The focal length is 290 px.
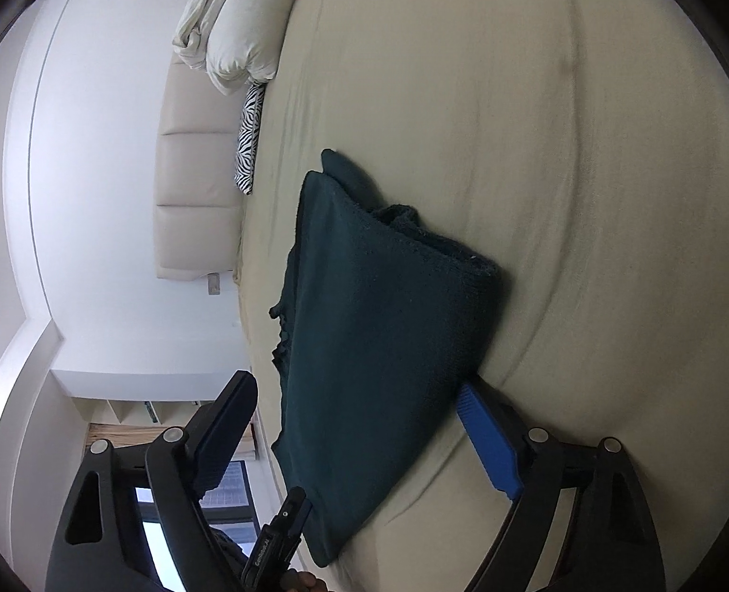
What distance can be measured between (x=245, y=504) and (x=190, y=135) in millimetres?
3119

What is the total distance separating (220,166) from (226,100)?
391mm

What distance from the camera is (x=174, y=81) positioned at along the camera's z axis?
99.3 centimetres

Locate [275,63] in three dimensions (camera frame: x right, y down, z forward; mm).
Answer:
(-246, -660, 601)

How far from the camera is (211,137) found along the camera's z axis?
126.2cm

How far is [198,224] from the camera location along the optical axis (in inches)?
61.30

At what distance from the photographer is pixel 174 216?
1473 mm

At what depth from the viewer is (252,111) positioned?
39.91 inches

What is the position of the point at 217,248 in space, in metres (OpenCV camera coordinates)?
(-0.949, -0.312, 1.702)

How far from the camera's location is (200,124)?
3.925 feet

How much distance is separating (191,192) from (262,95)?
0.76 m

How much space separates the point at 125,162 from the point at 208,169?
0.63 metres

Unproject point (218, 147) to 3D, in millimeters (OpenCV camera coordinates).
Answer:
(-801, -823, 1308)

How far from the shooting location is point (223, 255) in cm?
175.1

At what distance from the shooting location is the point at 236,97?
1.17m

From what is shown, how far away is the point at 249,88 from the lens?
3.205 ft
